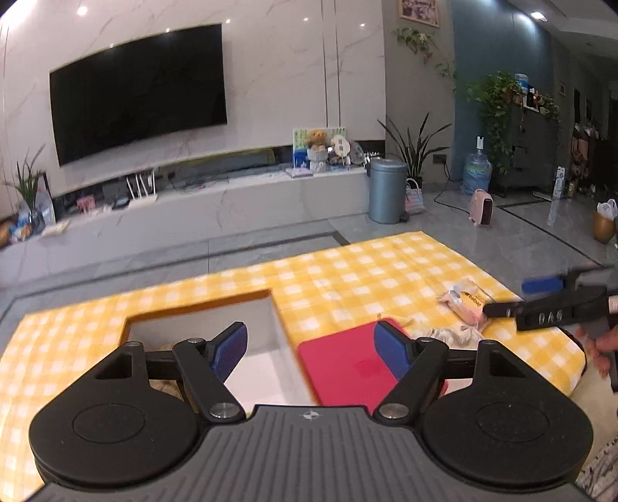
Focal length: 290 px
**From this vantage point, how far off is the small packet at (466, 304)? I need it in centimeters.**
~44.8 centimeters.

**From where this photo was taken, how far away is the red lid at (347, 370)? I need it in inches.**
~10.2 inches.

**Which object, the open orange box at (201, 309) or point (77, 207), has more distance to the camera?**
Point (77, 207).

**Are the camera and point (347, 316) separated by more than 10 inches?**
Yes.

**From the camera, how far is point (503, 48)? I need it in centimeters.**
~195.4 centimeters.

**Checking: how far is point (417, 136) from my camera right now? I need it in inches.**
~85.6 inches.

